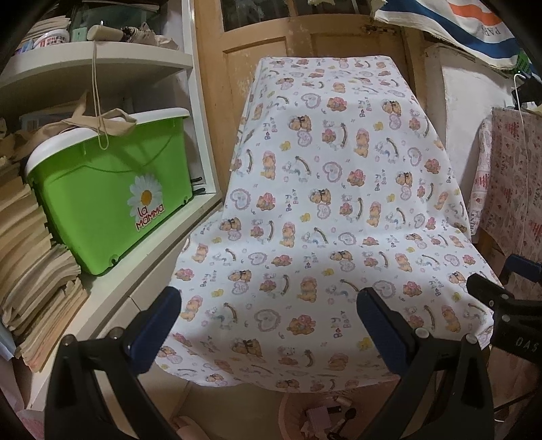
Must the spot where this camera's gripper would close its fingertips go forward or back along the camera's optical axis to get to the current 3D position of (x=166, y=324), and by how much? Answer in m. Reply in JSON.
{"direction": "back", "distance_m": 0.053}

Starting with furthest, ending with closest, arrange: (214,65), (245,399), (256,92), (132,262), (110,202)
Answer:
(214,65)
(245,399)
(256,92)
(132,262)
(110,202)

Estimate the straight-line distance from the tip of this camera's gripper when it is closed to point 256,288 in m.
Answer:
0.17

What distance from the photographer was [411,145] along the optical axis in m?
0.29

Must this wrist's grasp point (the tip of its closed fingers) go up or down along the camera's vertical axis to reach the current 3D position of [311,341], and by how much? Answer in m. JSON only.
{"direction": "down", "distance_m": 0.093}

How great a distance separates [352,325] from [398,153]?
29.4 cm

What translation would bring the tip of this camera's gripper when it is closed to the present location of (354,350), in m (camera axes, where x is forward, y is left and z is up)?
(0.056, -0.095, -0.101)

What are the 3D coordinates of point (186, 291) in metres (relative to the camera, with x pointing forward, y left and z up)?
(0.297, 0.131, -0.100)

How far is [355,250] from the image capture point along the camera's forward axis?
13.30 inches

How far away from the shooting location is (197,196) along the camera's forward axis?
2.045 feet

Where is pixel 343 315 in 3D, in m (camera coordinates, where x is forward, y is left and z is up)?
(0.231, -0.093, -0.109)

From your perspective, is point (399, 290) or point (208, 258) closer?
point (399, 290)

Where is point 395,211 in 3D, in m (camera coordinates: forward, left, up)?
(0.344, -0.240, 0.032)

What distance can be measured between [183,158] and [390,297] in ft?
1.89

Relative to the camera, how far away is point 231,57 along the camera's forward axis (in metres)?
0.55

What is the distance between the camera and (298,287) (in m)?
0.29

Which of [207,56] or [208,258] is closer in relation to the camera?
[208,258]

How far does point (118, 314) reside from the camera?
283mm

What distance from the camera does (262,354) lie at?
210mm

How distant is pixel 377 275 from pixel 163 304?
0.961 ft

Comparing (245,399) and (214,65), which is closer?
(245,399)

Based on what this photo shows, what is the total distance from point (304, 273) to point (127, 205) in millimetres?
369

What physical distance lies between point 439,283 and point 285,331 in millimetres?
245

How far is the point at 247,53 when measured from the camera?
1.743ft

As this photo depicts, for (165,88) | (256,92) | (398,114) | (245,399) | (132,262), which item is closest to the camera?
(398,114)

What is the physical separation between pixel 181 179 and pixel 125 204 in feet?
0.68

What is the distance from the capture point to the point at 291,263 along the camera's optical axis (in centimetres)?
33.5
